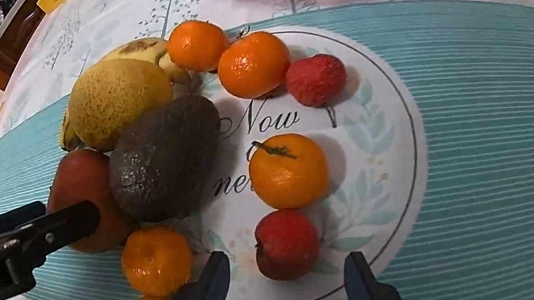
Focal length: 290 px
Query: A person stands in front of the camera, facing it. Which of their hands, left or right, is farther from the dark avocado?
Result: left
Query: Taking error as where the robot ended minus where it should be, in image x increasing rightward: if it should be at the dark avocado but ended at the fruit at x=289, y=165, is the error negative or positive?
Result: positive
